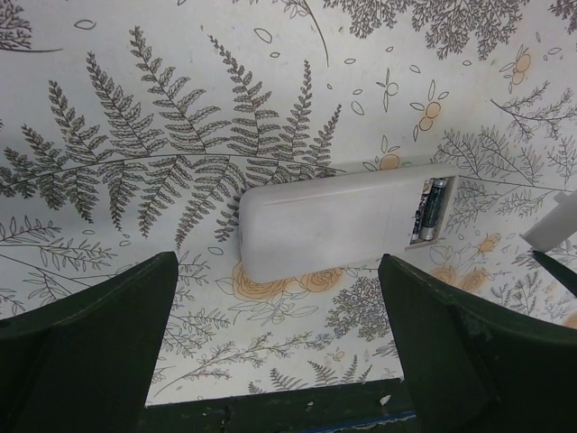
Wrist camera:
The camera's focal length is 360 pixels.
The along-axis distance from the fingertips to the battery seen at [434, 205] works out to 6.2 centimeters.
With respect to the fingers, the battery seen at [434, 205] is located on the right.
